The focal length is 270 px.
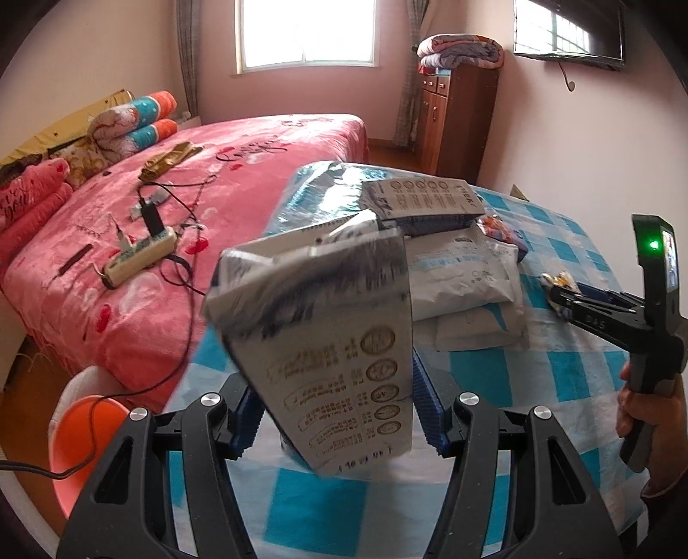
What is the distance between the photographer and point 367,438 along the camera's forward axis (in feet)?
0.33

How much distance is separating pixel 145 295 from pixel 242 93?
277.3cm

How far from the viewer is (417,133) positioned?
2075 millimetres

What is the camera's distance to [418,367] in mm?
93

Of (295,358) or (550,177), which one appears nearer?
(295,358)

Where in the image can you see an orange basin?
(82,443)

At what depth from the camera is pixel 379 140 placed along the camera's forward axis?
94.86 inches

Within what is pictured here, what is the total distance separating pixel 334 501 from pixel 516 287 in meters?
0.22

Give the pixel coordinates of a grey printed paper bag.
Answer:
(327, 344)

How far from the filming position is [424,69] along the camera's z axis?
149.3cm

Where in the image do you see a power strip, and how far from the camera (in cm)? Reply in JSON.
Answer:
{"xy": [142, 254], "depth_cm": 40.6}

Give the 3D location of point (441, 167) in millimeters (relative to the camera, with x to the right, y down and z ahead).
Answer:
(658, -732, 1507)

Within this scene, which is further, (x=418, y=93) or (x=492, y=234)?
(x=418, y=93)

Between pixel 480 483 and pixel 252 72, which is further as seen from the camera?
pixel 252 72

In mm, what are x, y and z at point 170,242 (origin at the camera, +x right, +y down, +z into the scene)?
(-334, -75, 440)

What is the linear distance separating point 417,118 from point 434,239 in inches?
94.50

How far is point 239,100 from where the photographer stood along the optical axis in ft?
7.17

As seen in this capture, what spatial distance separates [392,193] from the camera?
0.25 metres

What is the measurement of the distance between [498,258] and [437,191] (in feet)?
0.31

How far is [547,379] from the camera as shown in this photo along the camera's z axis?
17.4cm
